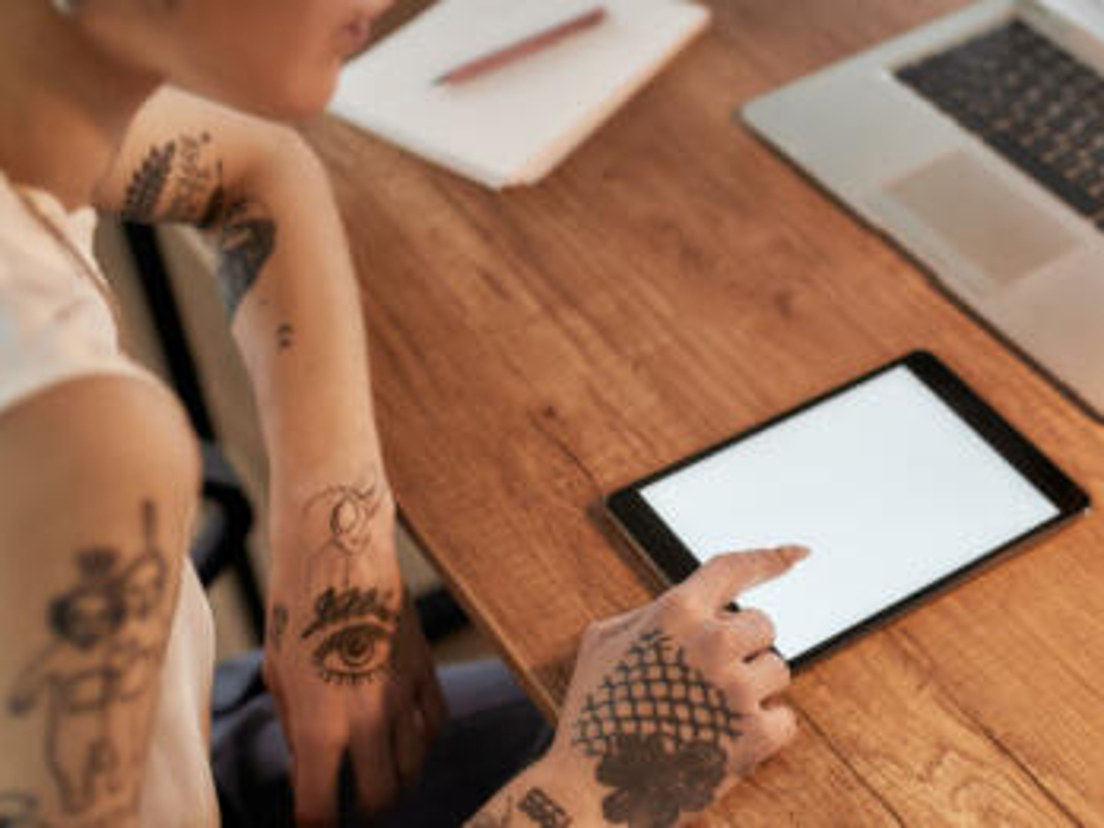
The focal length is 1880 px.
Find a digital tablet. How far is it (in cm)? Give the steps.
Pixel: (854, 499)
Edge pixels: (632, 537), (1058, 467)
Apparent size = sqrt((1058 - 632)^2 + (537 - 467)^2) = 432 px
True size ≈ 21.5 cm
Depth = focal length * true size / apparent size = 1880 * 21.5 / 432 = 93.6 cm
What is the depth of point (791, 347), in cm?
101.8
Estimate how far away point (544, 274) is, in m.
1.051
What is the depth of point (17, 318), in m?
0.708
